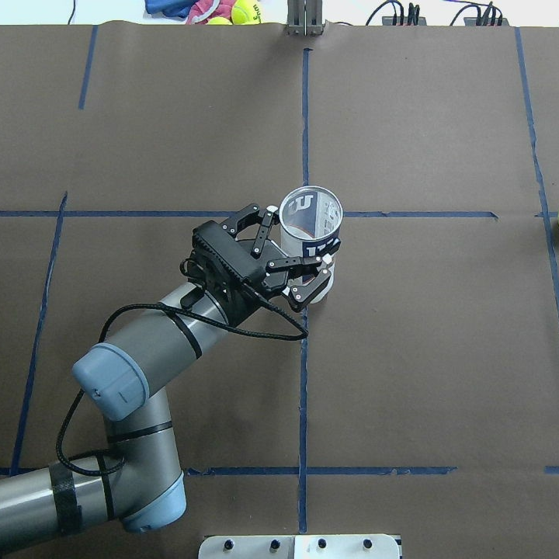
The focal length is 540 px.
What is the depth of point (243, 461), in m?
0.760
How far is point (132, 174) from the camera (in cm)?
92.5
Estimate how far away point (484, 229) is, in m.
0.891
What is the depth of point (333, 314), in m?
0.836
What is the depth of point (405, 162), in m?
0.933
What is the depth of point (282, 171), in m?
0.929
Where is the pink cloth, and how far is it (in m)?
(198, 9), 1.167 m
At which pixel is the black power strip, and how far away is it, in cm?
(390, 14), 114.3 cm
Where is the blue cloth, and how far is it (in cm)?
(180, 8), 117.3 cm
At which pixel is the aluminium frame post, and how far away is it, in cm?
(304, 17), 99.1 cm
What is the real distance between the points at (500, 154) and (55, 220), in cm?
75.8
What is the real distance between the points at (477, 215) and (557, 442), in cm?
36.9
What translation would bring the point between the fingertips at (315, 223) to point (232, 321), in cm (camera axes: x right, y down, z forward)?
-9.0, 11.6, -9.7
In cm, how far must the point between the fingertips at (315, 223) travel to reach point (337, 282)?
18.4
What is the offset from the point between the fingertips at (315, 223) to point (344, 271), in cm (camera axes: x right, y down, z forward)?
4.5, 5.8, 17.1
